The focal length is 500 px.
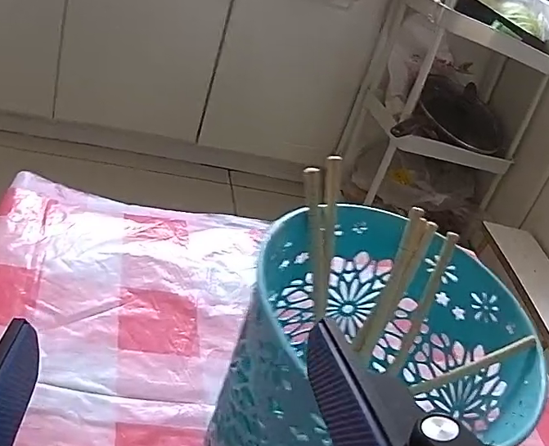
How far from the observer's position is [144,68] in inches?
43.96

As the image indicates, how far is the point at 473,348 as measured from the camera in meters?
0.231

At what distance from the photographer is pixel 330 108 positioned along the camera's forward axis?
126.0 centimetres

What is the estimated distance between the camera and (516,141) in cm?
114.5

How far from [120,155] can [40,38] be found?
0.371 meters

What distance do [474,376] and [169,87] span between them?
1080 mm

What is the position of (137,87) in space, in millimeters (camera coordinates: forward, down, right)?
(1146, -325, -321)

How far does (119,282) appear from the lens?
0.351 meters

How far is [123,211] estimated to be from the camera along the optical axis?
0.424 m

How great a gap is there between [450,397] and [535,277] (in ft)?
2.741

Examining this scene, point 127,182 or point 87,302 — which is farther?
point 127,182

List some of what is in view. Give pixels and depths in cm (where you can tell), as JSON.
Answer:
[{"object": "red-and-white checked tablecloth", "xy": [141, 322], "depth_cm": 33.2}, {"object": "teal perforated holder", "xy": [278, 430], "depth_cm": 16.7}, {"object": "white wire rack", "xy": [443, 92]}]

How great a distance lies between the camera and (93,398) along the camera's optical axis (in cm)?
27.3

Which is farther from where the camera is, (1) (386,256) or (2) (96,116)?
(2) (96,116)

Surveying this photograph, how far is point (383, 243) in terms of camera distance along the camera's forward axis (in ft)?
0.809

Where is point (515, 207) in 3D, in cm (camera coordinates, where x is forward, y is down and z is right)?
(115.5, -3.1, 60.6)

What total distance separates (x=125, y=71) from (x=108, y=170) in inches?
9.81
